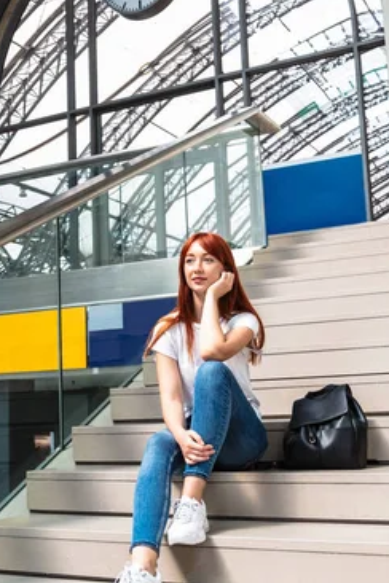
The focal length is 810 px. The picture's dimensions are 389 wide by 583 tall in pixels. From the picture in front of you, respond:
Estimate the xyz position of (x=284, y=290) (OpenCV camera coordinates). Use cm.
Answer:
(44, 0, 398)

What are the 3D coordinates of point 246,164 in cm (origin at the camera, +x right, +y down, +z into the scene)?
(34, -82, 522)

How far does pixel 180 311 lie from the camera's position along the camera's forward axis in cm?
264

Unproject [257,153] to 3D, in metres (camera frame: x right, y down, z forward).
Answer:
(0.42, -0.92, 5.39)

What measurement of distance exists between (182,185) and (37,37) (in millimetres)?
5080

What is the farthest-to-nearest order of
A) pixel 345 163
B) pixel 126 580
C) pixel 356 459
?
1. pixel 345 163
2. pixel 356 459
3. pixel 126 580

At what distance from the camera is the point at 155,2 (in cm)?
817

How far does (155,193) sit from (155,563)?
2.82 metres

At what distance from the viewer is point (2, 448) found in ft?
11.1

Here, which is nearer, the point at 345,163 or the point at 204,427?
the point at 204,427

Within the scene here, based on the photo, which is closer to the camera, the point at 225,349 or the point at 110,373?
the point at 225,349

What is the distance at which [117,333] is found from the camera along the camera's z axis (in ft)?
13.4

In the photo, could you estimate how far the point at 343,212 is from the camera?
24.4 feet

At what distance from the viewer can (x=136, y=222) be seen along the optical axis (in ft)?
14.8

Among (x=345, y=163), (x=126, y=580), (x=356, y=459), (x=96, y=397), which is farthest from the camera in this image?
(x=345, y=163)

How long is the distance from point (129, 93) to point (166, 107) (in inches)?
17.5

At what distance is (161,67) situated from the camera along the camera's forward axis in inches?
321

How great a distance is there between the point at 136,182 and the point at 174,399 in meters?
2.15

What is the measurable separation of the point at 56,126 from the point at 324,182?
302cm

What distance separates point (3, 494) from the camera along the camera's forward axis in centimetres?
284

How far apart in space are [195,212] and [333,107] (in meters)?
3.53

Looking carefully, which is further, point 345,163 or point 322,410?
point 345,163

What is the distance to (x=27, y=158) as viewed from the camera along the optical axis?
8835 mm
